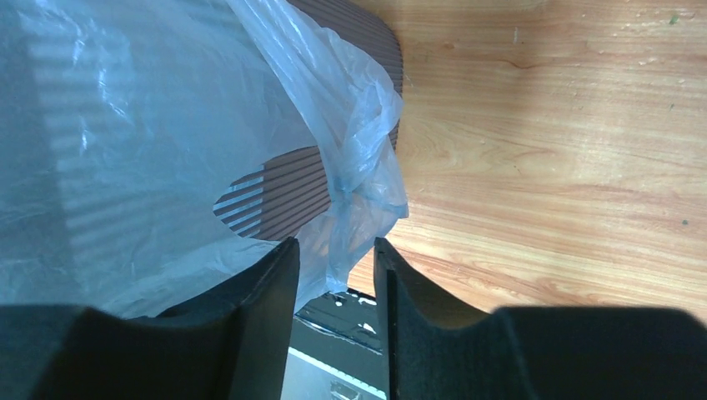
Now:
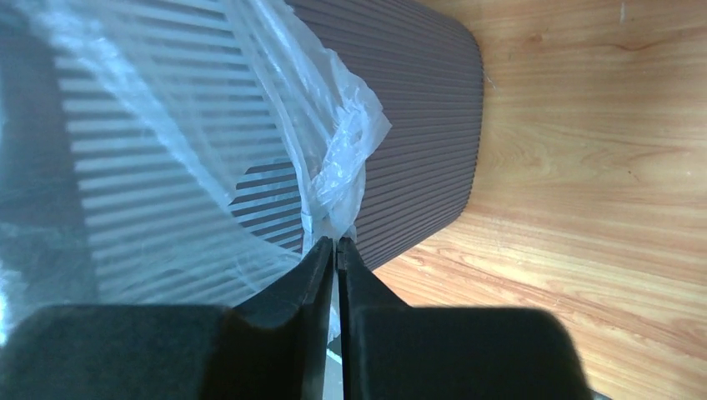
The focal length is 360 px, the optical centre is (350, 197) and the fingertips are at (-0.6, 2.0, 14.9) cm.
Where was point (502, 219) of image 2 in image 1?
[415, 202]
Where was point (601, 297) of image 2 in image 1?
[490, 264]
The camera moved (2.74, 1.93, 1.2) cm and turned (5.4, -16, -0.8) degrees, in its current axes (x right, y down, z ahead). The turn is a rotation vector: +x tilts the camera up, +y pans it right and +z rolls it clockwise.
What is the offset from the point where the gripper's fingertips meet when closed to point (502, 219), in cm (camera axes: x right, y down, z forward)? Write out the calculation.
In image 1: (415, 202)
Lens distortion: small
With the camera's turn undone = (415, 202) rotated by (-5.4, 16, 0.8) degrees = (528, 240)
Disparity in x = 528 − 502 = 26 px
Pixels from centre = 528 − 350 = 178 px
Depth = (focal length × move right − pixels from centre × move ahead) / disparity = (360 × 2.74 − 178 × 1.2) / 26 = (986.4 − 213.6) / 26 = 772.8 / 26 = 29.7 cm
Right of the camera = (x − centre x) × depth / focal length = (502 − 350) × 29.7 / 360 = 12.5 cm
Down from the camera = (y − centre y) × depth / focal length = (219 − 197) × 29.7 / 360 = 1.8 cm
From the fingertips = (right, down, depth) − fingertips = (12.5, 1.8, 29.7) − (-0.6, 2.0, 14.9) = (13.1, -0.2, 14.8) cm
Between the fingers? no
